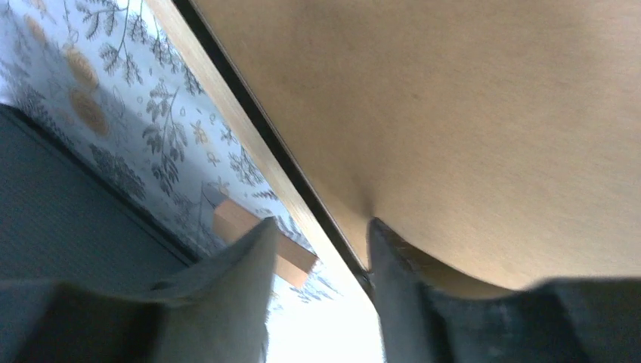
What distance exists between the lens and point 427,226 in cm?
14.8

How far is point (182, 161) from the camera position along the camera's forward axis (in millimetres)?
222

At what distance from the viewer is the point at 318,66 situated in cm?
12.6

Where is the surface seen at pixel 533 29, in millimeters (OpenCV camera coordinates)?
(58, -43, 90)

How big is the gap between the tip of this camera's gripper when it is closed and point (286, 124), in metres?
0.05

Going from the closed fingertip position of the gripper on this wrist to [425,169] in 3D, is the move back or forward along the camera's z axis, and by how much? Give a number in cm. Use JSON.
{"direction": "back", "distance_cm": 1.8}

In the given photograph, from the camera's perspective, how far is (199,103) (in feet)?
0.59

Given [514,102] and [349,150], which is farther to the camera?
[349,150]

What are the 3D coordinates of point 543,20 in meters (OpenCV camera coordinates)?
(0.060, -0.045, 0.088)

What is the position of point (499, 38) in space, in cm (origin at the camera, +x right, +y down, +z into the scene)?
(5.1, -4.3, 9.5)

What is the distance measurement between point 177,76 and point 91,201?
149 mm

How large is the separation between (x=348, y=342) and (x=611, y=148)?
0.23 meters

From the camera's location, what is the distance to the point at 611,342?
30 mm

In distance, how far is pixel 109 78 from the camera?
0.21 meters

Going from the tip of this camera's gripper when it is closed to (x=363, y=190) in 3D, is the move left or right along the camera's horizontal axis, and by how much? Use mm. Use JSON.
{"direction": "right", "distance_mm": 20}

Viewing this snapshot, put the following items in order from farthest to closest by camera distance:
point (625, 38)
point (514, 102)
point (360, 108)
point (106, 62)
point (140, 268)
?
point (140, 268) > point (106, 62) > point (360, 108) > point (514, 102) > point (625, 38)

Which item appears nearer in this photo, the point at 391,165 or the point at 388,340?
the point at 388,340

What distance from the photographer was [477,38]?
0.10 m

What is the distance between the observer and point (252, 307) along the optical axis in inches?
3.84

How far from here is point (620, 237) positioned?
114 mm

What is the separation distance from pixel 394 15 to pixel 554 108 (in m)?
0.06

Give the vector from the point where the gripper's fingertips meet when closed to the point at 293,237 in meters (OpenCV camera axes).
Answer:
(-0.019, 0.016, 0.063)

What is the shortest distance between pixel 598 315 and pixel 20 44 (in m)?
0.34

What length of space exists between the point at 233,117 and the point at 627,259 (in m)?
0.17

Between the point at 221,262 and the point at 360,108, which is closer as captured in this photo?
the point at 221,262

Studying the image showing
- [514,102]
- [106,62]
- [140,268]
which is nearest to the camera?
[514,102]

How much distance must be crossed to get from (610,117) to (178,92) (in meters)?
0.19
